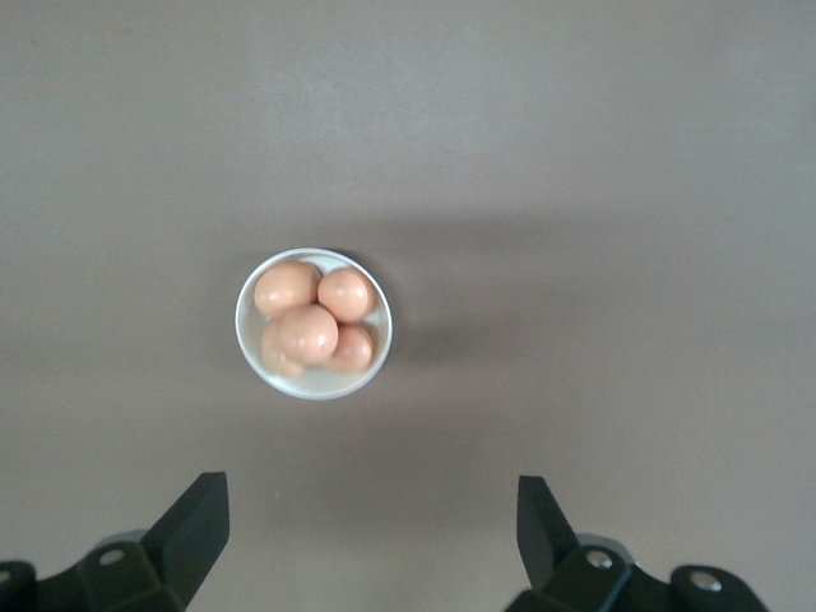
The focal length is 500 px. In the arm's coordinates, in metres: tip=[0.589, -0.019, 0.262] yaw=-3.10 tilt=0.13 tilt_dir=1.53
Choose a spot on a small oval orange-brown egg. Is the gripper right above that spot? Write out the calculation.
Small oval orange-brown egg: at (287, 286)
Going straight down, the gripper lands at: (398, 301)
Error right in the picture ≈ -0.080 m
Error up in the picture ≈ 0.024 m
Picture right, in the arm's axes = (cos(yaw), sin(yaw)) = (cos(-3.10), sin(-3.10)) = (-0.999, -0.042)
Picture up, in the arm's axes = (-sin(yaw), cos(yaw)) = (0.042, -0.999)
Move = error right × picture right + error up × picture up = -0.080 × (-0.999, -0.042) + 0.024 × (0.042, -0.999) = (0.081, -0.021) m
New position = tip + move = (0.589, -0.019) + (0.081, -0.021) = (0.670, -0.040) m
Length of the move = √(0.081² + (-0.021)²) = 0.084 m
Lined up (within 0.02 m)? 0.084 ≥ 0.02, so no
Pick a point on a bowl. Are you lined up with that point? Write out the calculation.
Bowl: at (319, 383)
Going straight down, the gripper lands at: (398, 301)
Error right in the picture ≈ -0.063 m
Error up in the picture ≈ -0.057 m
Picture right, in the arm's axes = (cos(yaw), sin(yaw)) = (cos(-3.10), sin(-3.10)) = (-0.999, -0.042)
Picture up, in the arm's axes = (-sin(yaw), cos(yaw)) = (0.042, -0.999)
Move = error right × picture right + error up × picture up = -0.063 × (-0.999, -0.042) + (-0.057) × (0.042, -0.999) = (0.061, 0.060) m
New position = tip + move = (0.589, -0.019) + (0.061, 0.060) = (0.650, 0.041) m
Length of the move = √(0.061² + 0.060²) = 0.086 m
Lined up (within 0.02 m)? 0.086 ≥ 0.02, so no
